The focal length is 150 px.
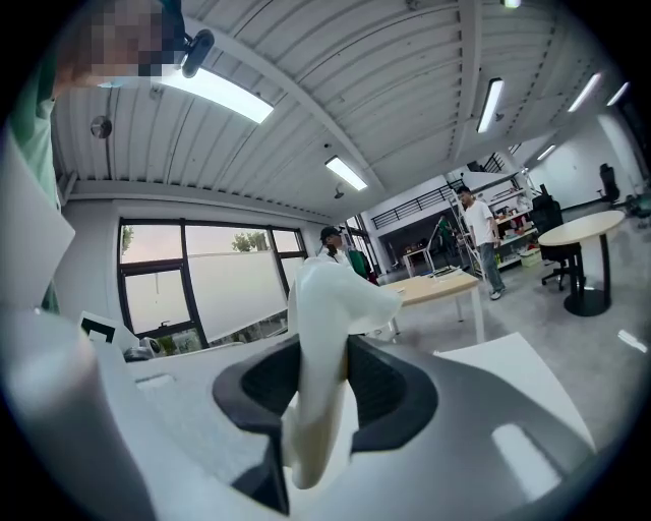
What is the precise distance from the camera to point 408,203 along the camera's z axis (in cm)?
490.5

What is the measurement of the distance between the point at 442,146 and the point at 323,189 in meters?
2.73

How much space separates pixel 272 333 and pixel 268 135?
3.00m

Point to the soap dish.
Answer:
(323, 327)

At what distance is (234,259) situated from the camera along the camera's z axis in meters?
2.38

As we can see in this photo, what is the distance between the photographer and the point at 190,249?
5.877 ft

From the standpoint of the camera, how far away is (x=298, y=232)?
3860mm

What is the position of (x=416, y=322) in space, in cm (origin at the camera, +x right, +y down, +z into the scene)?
(136.1, 92.2, 209.0)

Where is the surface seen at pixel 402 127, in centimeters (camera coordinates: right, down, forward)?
(113.0, -204.7, 175.9)

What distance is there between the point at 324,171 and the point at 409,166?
202.3 centimetres

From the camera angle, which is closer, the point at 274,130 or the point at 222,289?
the point at 274,130

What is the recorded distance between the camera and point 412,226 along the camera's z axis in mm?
4988

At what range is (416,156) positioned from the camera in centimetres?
255.7

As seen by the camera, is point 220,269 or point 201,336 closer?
point 201,336

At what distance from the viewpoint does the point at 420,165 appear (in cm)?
292.8

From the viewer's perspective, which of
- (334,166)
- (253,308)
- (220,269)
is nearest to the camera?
(334,166)

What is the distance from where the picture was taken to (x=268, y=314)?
8.512 ft

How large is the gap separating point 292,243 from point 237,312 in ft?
6.65
